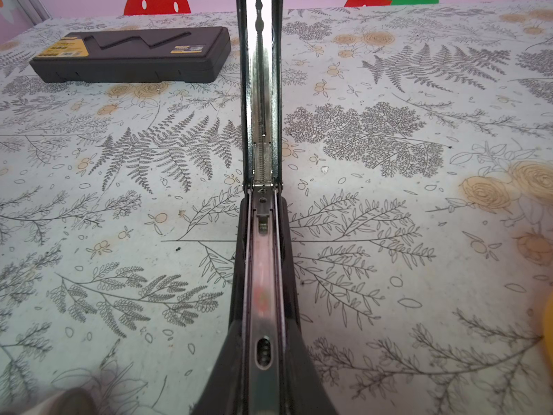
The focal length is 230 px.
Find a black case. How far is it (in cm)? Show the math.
Location: (155, 55)
Endpoints: (30, 61), (229, 53)
Apparent span = sqrt((229 - 30)^2 + (61 - 53)^2) = 199 px
Real span: about 25.5 cm
Distance = focal length * real span / apparent span = 230 * 25.5 / 199 = 29.5 cm
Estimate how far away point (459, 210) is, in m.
0.15
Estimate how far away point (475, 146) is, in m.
0.18
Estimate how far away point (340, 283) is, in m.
0.13
